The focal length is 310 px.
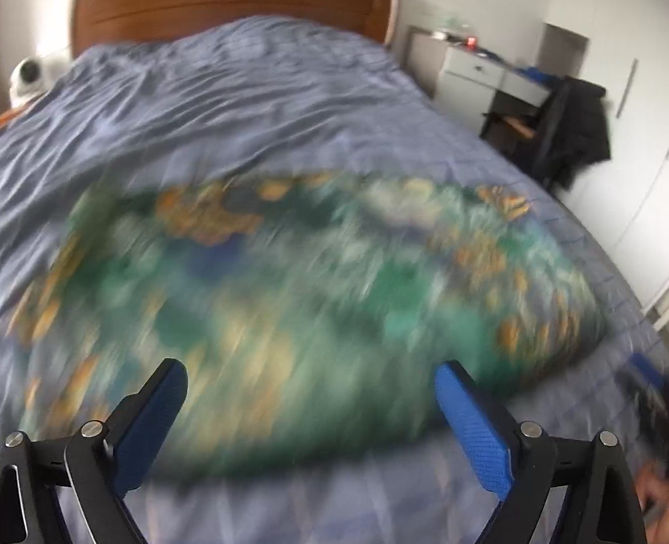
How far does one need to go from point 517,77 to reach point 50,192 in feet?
7.10

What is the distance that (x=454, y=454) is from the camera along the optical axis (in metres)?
0.17

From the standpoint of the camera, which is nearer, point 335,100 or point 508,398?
point 508,398

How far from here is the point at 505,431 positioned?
0.229 ft

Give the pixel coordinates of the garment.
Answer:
(302, 284)

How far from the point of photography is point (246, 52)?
1010 millimetres

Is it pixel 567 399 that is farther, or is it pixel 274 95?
pixel 274 95

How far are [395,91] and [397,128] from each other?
1.450 feet

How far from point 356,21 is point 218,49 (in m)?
0.82

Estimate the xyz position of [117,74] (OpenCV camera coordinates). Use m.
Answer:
(-0.830, -0.785, 0.829)

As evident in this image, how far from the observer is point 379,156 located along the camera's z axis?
1.629ft

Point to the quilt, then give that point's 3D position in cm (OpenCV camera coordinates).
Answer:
[209, 105], at (-27.1, -37.3, 59.1)

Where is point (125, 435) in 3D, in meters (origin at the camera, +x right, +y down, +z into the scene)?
(-0.054, 0.043, 0.061)

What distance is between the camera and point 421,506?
140 mm

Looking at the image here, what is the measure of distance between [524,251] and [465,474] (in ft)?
0.85

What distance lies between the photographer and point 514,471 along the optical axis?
0.06 meters

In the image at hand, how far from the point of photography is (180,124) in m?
0.49

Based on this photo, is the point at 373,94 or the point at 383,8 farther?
the point at 383,8

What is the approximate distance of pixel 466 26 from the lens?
4.867 ft
